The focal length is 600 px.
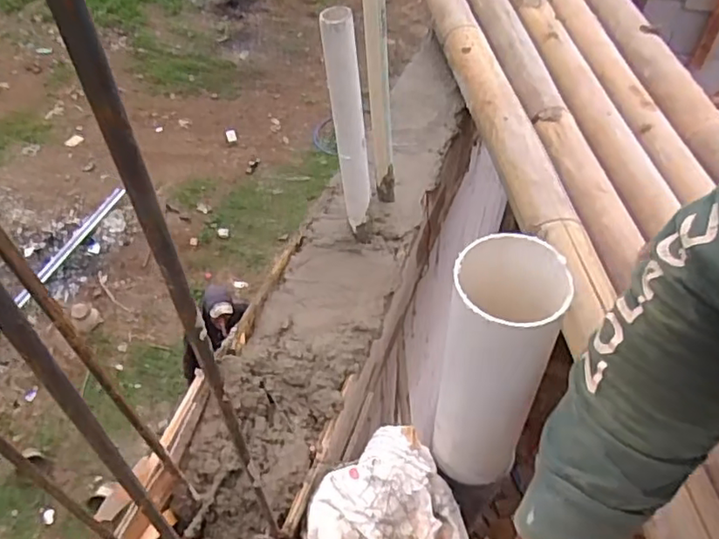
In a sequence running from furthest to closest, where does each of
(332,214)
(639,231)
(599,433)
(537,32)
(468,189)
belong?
1. (468,189)
2. (537,32)
3. (332,214)
4. (639,231)
5. (599,433)

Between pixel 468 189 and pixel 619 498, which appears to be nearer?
pixel 619 498

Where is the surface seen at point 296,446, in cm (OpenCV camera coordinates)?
(-6.6, 17.9, 61.7)

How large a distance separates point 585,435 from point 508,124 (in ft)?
1.735

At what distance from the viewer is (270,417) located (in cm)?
64.4

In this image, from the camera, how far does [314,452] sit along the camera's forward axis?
2.011 ft

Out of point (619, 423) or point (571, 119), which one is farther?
point (571, 119)

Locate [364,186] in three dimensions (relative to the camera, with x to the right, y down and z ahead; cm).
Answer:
(0.4, -9.9, 70.3)

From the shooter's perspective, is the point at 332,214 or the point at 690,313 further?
the point at 332,214

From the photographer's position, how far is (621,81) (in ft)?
2.943

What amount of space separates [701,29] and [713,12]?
0.206 ft

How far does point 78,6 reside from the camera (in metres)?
0.120

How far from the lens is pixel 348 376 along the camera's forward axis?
669 millimetres

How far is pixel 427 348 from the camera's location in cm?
148.3

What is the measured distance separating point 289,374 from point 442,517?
0.207 metres

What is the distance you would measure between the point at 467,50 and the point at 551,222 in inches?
14.72

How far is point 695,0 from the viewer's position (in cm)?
226.6

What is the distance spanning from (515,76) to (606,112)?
0.462ft

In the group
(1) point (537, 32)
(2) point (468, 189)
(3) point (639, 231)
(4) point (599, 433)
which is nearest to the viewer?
(4) point (599, 433)

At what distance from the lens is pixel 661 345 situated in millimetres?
346

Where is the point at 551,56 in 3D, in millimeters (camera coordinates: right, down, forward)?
(297, -335, 954)

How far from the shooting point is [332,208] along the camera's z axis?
0.802 metres

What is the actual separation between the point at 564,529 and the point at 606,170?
1.705 feet
